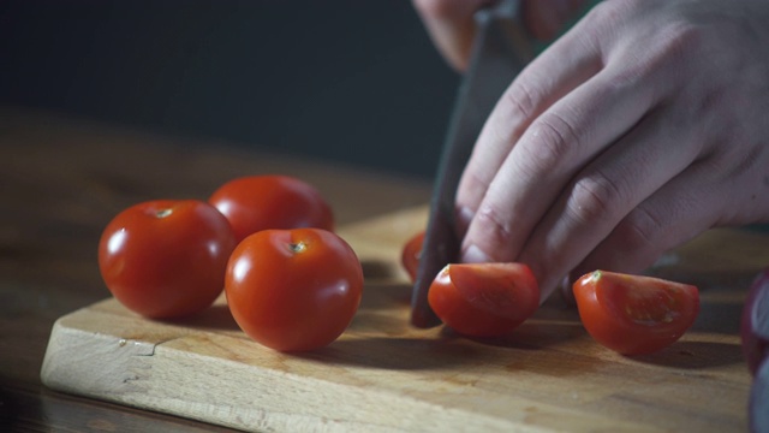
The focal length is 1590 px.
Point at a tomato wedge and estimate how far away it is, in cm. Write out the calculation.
Location: (635, 310)
Opposite edges: (577, 303), (696, 318)
Span in the image = √((696 − 577)² + (318 − 303)²) = 120 px
Physical span ≈ 4.2 cm
Depth = focal length × physical span ÷ span in the image = 1590 × 4.2 ÷ 120 = 55.6 cm
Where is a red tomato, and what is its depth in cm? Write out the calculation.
Location: (166, 256)
Opposite edges: (101, 271), (234, 242)
Span in the image = √((234 − 101)² + (271 − 242)²) = 136 px
Physical span ≈ 5.1 cm
Depth = focal length × physical span ÷ span in the image = 1590 × 5.1 ÷ 136 = 59.6 cm
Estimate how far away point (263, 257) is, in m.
0.56
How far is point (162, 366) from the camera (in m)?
0.56
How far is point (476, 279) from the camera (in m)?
0.59
